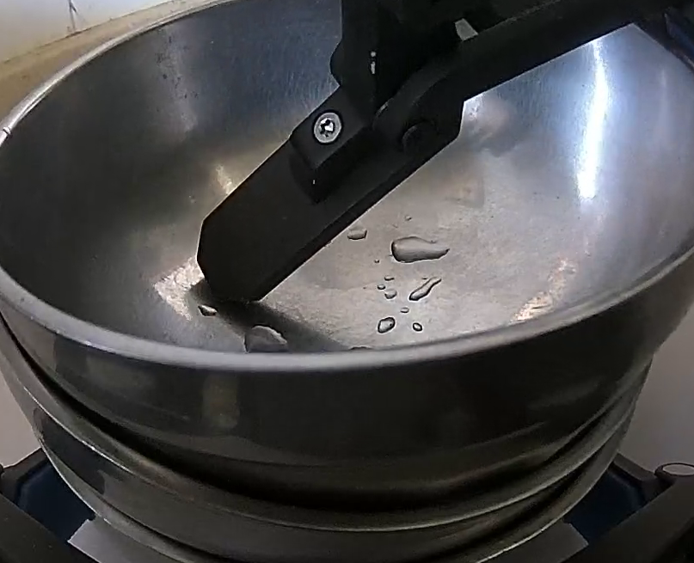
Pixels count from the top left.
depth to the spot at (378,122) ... 108 mm
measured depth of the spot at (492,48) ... 100 mm
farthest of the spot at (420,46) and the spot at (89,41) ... the spot at (89,41)
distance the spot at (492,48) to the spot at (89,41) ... 259 mm
